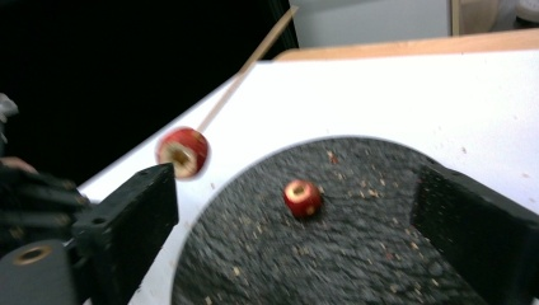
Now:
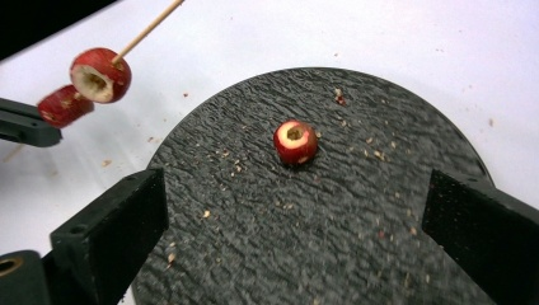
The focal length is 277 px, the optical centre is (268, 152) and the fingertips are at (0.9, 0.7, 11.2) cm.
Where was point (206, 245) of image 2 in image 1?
[239, 299]
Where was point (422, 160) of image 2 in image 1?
[408, 187]
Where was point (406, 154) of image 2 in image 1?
[394, 187]
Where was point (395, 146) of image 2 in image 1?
[385, 183]
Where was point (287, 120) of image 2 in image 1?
[291, 181]
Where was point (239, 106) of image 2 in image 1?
[254, 182]
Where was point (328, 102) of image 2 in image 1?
[324, 163]
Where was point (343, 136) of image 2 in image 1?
[342, 186]
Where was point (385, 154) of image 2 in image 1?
[378, 191]
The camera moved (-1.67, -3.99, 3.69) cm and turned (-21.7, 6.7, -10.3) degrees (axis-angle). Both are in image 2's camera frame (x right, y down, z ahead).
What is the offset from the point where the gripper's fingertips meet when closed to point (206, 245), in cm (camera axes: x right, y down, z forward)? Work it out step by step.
Match in image 1: (239, 299)
Lens distortion: small
Without the rotation = (239, 299) rotated by (21.7, -6.7, 10.3) degrees = (196, 175)
Disparity in y = 175 - 245 = -70 px
Pixels from centre = 175 - 152 = 23 px
Depth = (focal length * move down - pixels from centre * move ahead) / disparity = (277 * (-3.99) - 23 * 3.69) / (-70) = (-1105.23 - 84.87) / (-70) = -1190.1 / (-70) = 17.0 cm
Right of the camera = (x - centre x) * depth / focal length = (206 - 268) * 17.0 / 277 = -3.8 cm
Down from the camera = (y - centre y) * depth / focal length = (245 - 152) * 17.0 / 277 = 5.7 cm
Offset = (right, down, depth) - fingertips = (-3.8, 5.7, 17.0) - (0.9, 0.7, 11.2) = (-4.7, 5.0, 5.8) cm
Between the fingers? no
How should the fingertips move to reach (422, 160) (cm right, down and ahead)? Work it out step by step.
Match in image 1: (408, 187)
Lens distortion: small
Without the rotation = (408, 187) rotated by (21.7, -6.7, 10.3) degrees = (372, 103)
Disparity in y = 103 - 160 = -57 px
Pixels from centre = 103 - 152 = -49 px
Depth = (focal length * move down - pixels from centre * move ahead) / disparity = (277 * (-3.99) - (-49) * 3.69) / (-57) = (-1105.23 - (-180.81)) / (-57) = -924.42 / (-57) = 16.2 cm
Right of the camera = (x - centre x) * depth / focal length = (422 - 268) * 16.2 / 277 = 9.0 cm
Down from the camera = (y - centre y) * depth / focal length = (160 - 152) * 16.2 / 277 = 0.5 cm
Offset = (right, down, depth) - fingertips = (9.0, 0.5, 16.2) - (0.9, 0.7, 11.2) = (8.1, -0.2, 5.0) cm
Between the fingers? no
